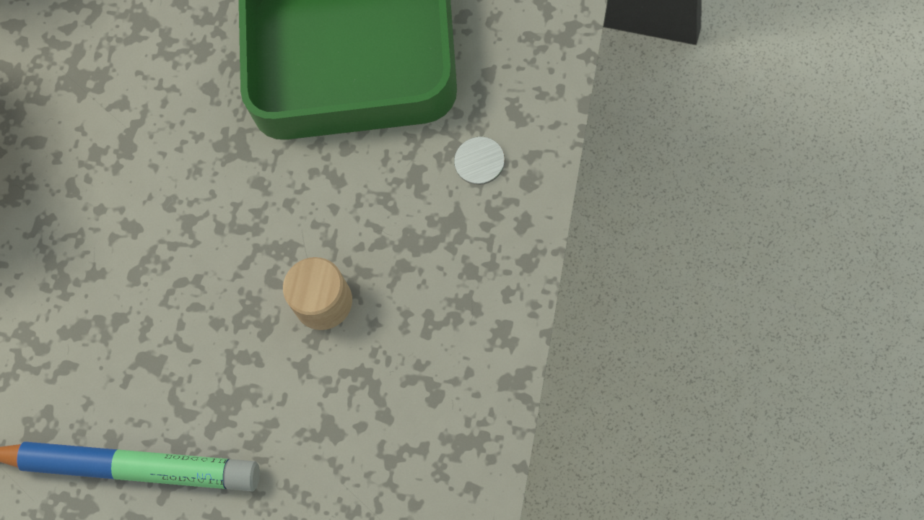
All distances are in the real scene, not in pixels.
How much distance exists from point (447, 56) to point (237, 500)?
0.752 ft

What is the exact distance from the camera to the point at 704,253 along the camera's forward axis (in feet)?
5.10

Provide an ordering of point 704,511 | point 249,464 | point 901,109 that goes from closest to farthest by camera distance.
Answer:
point 249,464, point 704,511, point 901,109

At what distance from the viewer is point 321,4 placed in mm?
820

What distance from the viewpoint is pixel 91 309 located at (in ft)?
2.56

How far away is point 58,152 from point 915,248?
951 millimetres

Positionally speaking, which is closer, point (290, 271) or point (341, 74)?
point (290, 271)

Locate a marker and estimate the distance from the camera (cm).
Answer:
[133,465], 73.8 cm

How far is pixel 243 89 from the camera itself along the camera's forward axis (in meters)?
0.78

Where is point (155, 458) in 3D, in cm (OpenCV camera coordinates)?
(-13.8, 8.9, 73.9)

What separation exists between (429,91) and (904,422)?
847mm

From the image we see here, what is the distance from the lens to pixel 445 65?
2.544 feet

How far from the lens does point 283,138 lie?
2.619 feet

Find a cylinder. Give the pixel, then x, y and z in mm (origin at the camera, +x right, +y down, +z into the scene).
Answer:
(317, 293), at (-65, 15, 743)

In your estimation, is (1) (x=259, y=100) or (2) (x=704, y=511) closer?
(1) (x=259, y=100)

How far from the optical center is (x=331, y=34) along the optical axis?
813mm

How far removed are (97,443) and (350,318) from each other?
0.428ft

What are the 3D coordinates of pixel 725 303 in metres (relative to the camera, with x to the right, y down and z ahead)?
(0.247, 0.041, 1.535)

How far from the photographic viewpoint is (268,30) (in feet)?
2.69
